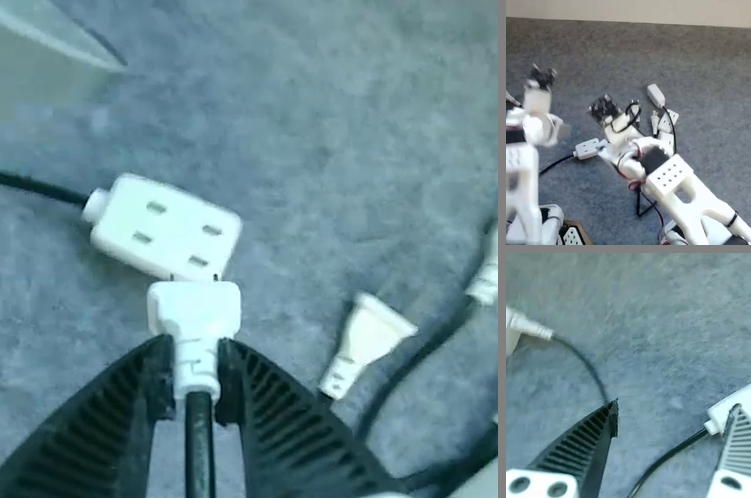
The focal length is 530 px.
Compute the depth of the white outlet block at (163, 231) in camera coordinates. Tell me briefly. Answer: The camera is 184 millimeters from the white outlet block at (163, 231).
How far away from the viewer does pixel (75, 411) sit? Tell me briefly. Answer: It's 95 millimeters away.
In the actual world, the white outlet block at (163, 231) is how far from pixel (103, 155)? Tell me briefly. Answer: Somewhere around 47 millimeters.
